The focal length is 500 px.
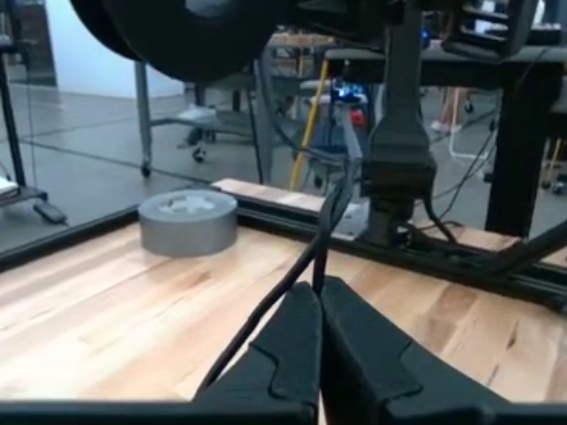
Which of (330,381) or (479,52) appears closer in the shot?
(330,381)

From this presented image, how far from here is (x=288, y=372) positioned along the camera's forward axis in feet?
0.210

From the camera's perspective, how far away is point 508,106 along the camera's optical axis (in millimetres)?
887

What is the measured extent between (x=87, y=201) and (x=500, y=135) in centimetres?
260.5

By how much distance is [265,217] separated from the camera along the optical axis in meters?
0.733

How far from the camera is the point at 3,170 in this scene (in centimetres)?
306.9

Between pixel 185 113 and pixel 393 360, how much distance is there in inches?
142.07

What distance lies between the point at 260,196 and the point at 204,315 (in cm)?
37.5

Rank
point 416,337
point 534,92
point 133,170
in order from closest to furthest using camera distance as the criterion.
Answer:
point 416,337 → point 534,92 → point 133,170

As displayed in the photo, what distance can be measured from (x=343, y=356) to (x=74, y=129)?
498.5 cm

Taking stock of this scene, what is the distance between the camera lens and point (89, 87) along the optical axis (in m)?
5.935

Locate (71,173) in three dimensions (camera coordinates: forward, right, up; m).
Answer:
(3.524, -1.525, 0.280)

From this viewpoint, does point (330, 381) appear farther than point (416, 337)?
No

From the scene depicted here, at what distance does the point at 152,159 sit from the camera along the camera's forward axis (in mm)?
3819

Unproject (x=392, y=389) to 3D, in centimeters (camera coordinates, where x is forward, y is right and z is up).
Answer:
(6.2, 1.4, -2.2)

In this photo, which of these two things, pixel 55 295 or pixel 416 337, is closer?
pixel 416 337

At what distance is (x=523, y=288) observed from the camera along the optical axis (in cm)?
53.5

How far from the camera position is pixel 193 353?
450 mm

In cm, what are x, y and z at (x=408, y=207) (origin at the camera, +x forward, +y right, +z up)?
(62.3, 15.7, 0.7)

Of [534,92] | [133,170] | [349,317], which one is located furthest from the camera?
[133,170]

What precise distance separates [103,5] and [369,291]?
462 mm

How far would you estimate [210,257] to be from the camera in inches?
25.32

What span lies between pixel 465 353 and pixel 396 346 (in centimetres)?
42.3
